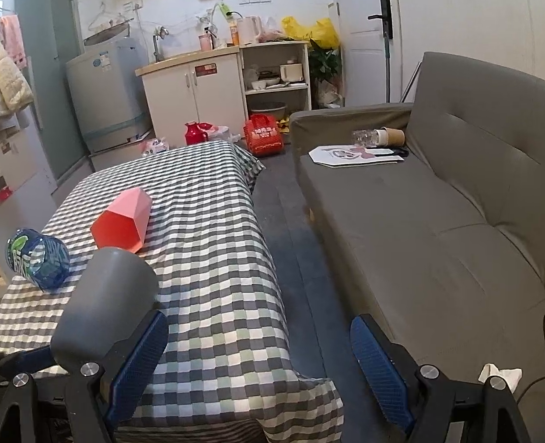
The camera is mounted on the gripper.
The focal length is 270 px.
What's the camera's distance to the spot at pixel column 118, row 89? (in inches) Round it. Somewhere near 59 inches.
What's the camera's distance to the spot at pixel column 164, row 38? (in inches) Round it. Somewhere near 68 inches.
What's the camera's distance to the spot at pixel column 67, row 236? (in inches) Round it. Somewhere near 14 inches.
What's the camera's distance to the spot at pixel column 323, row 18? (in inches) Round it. Somewhere near 63 inches.
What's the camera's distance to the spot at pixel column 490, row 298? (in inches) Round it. Somewhere near 15 inches.
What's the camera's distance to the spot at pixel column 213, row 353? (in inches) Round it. Somewhere near 7 inches.
